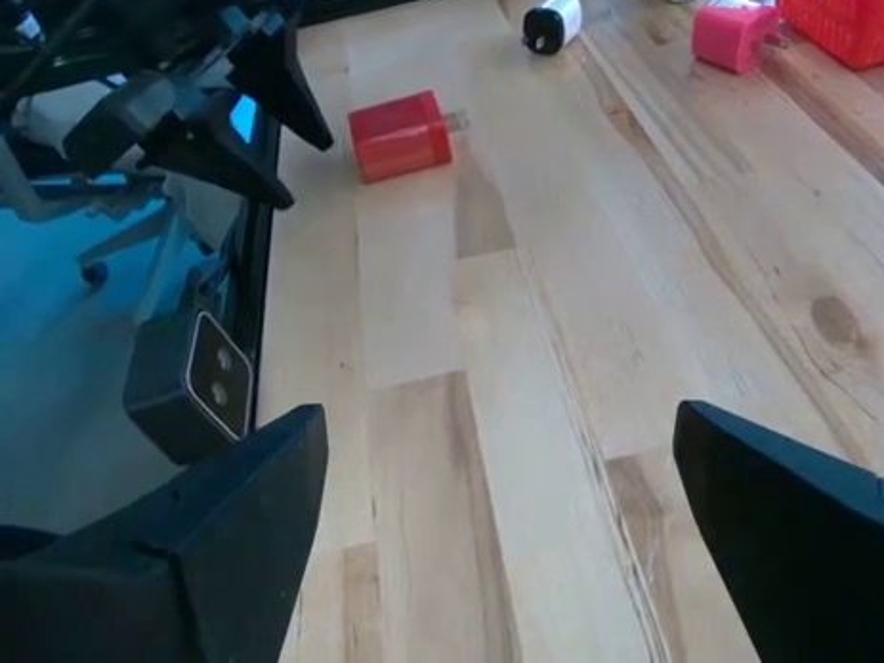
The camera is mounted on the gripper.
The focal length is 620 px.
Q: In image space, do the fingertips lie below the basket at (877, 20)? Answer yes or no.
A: yes
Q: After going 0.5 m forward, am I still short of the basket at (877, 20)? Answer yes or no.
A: no
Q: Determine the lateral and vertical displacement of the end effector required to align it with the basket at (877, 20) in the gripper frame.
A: 0.227 m right, 0.093 m up
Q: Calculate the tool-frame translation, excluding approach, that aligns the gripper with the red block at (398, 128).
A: 0.045 m left, 0.033 m up
